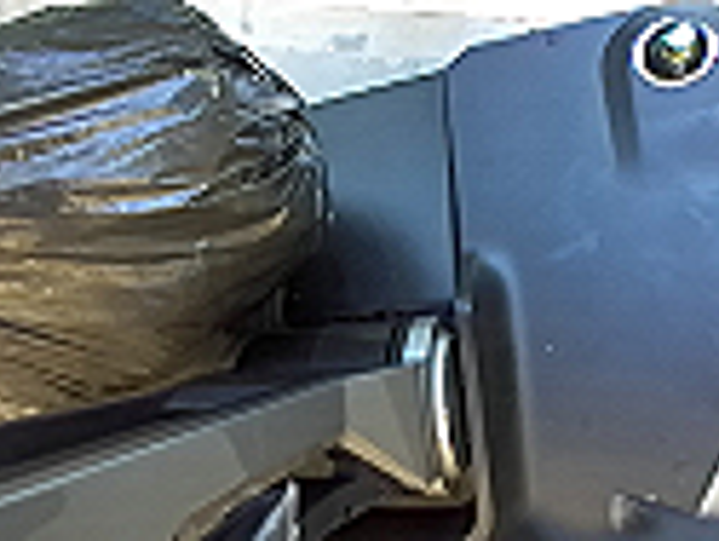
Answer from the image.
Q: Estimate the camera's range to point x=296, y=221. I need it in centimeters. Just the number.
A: 34
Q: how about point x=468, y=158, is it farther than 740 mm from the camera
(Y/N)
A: N
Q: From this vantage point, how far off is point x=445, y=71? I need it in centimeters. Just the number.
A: 48
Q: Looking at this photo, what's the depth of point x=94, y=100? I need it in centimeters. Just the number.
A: 28
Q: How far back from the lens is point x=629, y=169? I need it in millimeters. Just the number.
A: 391
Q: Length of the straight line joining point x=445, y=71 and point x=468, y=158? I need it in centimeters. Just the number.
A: 9
